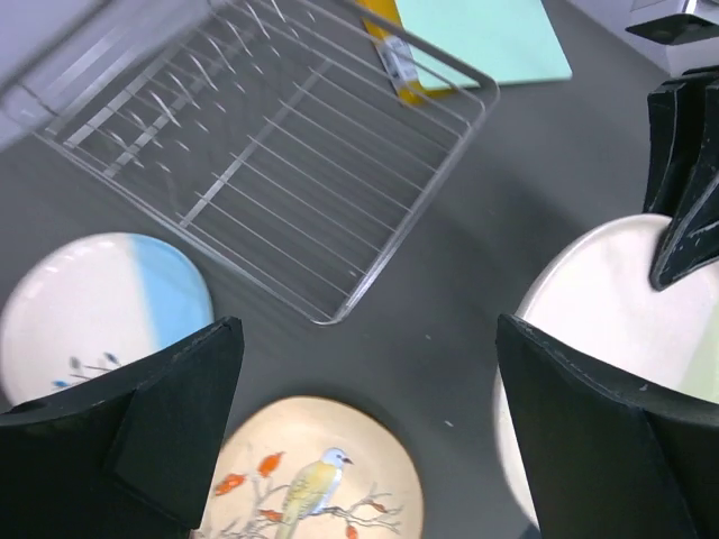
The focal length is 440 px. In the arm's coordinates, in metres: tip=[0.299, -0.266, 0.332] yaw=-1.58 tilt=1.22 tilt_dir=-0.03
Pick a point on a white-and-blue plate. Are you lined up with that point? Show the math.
White-and-blue plate: at (102, 297)
Where the gripper would land, going straight down: (354, 395)
Offset right in the picture ≈ -0.267 m
Offset up in the picture ≈ 0.097 m
Picture right, in the arm's axes = (cos(yaw), sin(yaw)) = (cos(-1.58), sin(-1.58)) = (-0.009, -1.000)
Picture up, in the arm's axes = (-sin(yaw), cos(yaw)) = (1.000, -0.009)
Move = offset right * picture right + offset up * picture up = -0.267 * (-0.009, -1.000) + 0.097 * (1.000, -0.009) = (0.099, 0.266) m
Goal = tip + move = (0.299, -0.266) + (0.099, 0.266) = (0.398, 0.000) m
Distance to move = sqrt(0.099^2 + 0.266^2) = 0.284 m
Lined up (within 0.02 m)? 0.284 >= 0.02, so no
